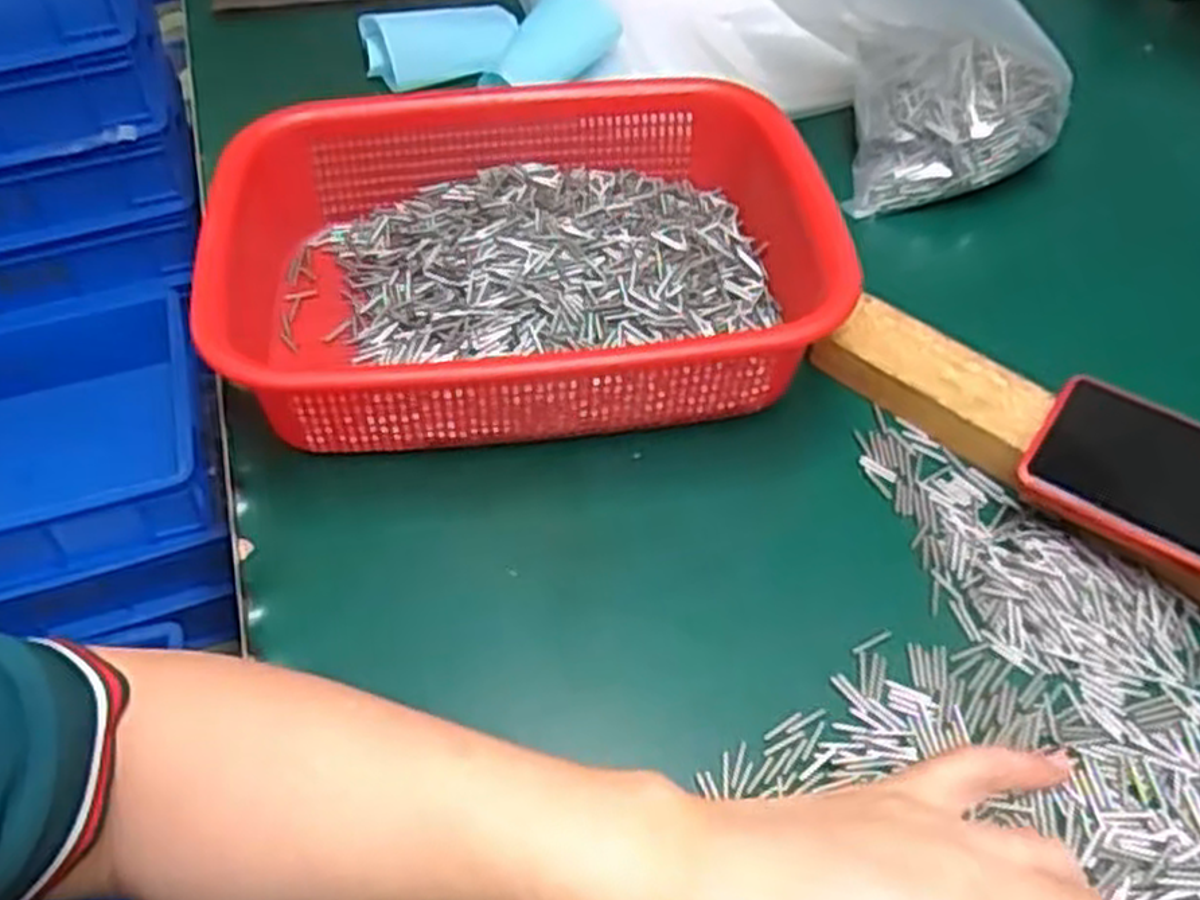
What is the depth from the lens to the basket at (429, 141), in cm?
50.0
